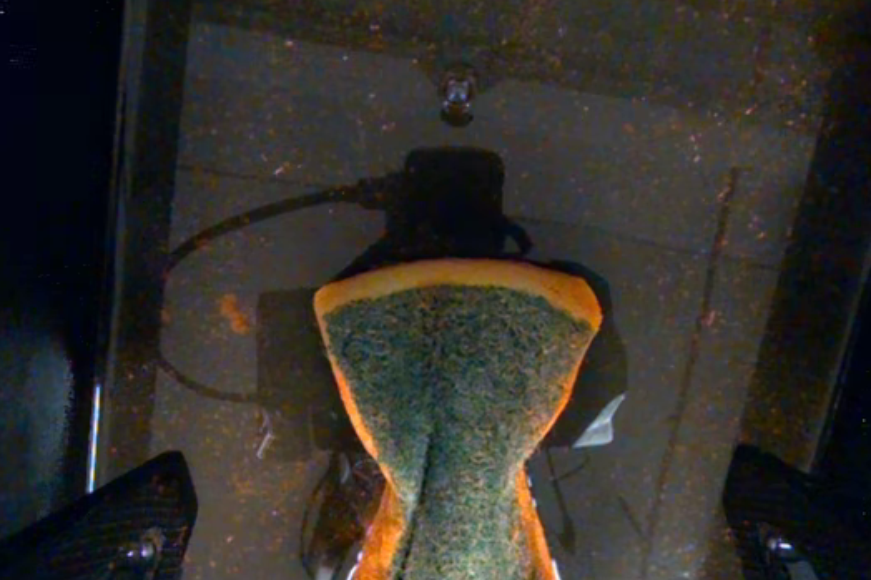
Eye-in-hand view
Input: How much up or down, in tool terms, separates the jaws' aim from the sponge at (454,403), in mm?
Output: 10 mm up.
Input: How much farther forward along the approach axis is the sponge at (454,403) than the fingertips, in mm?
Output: 9 mm.
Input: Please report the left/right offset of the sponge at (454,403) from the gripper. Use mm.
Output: 1 mm to the left.
